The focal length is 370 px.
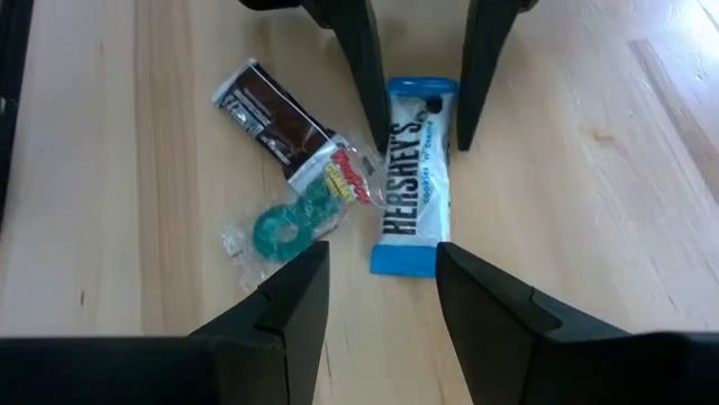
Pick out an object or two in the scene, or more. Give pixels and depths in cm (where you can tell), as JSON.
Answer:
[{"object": "blue-and-white bar", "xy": [415, 187], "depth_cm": 15.0}, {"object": "green ring sweet", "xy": [299, 219]}, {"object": "dark brown bar", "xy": [273, 118], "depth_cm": 16.9}]

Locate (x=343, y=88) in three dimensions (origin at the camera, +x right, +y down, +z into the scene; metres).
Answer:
(-0.007, -0.058, 0.184)

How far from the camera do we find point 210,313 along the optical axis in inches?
6.02

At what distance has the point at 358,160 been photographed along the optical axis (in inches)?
6.31

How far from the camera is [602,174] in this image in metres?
0.16

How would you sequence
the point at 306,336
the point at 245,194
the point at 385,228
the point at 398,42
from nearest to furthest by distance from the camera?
the point at 306,336, the point at 385,228, the point at 245,194, the point at 398,42

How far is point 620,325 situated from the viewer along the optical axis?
5.52 inches

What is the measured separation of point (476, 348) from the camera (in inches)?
3.22

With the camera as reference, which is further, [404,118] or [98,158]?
[98,158]

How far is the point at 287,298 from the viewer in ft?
0.23

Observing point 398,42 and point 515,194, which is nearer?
point 515,194

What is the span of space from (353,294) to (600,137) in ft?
0.43

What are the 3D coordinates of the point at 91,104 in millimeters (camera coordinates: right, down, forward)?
(-141, -53, 193)

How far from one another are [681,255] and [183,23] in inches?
10.58

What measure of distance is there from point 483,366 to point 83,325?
0.16 metres

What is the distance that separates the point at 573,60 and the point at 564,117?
0.112 feet

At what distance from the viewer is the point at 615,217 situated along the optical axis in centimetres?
15.4

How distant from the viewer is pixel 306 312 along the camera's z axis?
0.07m
